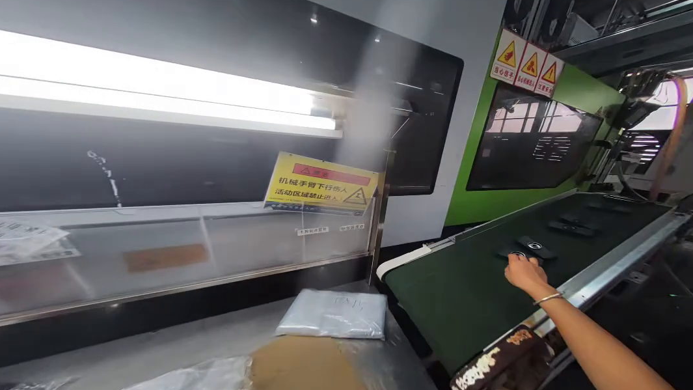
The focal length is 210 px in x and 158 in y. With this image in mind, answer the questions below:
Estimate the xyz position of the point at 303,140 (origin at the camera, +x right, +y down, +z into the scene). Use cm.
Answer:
(-15.6, -27.7, 85.1)

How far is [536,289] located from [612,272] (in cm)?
33.5

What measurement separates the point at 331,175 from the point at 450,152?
17.88 inches

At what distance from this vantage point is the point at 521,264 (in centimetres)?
36.9

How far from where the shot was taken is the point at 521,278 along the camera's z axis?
1.133 ft

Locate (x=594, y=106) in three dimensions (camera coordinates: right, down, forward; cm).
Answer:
(135.6, -65.7, 84.6)

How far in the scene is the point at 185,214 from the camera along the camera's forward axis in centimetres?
61.5

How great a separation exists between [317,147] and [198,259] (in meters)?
0.569

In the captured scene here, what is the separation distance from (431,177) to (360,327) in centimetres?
68.8

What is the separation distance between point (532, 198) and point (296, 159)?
1.176 m

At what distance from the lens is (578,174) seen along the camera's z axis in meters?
1.096

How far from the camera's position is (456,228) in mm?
901

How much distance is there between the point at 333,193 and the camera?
656mm

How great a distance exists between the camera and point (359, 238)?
778 millimetres

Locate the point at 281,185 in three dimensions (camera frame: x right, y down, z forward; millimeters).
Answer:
(-166, -34, 611)

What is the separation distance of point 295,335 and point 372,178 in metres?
0.666

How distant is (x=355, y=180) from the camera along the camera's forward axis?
0.656m

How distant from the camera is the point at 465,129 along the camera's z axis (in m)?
0.685
